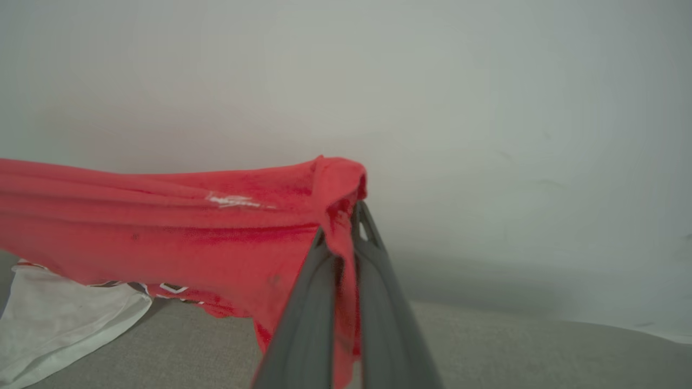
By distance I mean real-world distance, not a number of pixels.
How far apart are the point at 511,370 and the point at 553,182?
17.2cm

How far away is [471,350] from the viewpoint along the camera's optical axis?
23.0 cm

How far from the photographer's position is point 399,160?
0.26 metres

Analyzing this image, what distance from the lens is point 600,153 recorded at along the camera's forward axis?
0.22 m

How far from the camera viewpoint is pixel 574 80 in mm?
187

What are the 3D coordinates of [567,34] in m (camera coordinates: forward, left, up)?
(0.169, -0.148, 0.105)

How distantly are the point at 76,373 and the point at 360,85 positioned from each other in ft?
1.06

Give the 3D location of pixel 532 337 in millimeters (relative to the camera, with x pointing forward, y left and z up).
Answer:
(244, -177, -138)

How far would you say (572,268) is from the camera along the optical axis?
332mm

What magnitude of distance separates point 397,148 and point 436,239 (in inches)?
5.66

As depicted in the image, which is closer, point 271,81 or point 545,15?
point 545,15

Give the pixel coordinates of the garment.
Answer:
(162, 227)

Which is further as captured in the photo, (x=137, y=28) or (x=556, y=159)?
(x=556, y=159)

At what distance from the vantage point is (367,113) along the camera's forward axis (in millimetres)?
227

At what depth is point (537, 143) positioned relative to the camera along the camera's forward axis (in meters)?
0.22

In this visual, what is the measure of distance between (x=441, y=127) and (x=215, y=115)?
0.20m

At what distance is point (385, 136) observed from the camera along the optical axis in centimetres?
24.0

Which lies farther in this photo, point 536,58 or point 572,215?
point 572,215
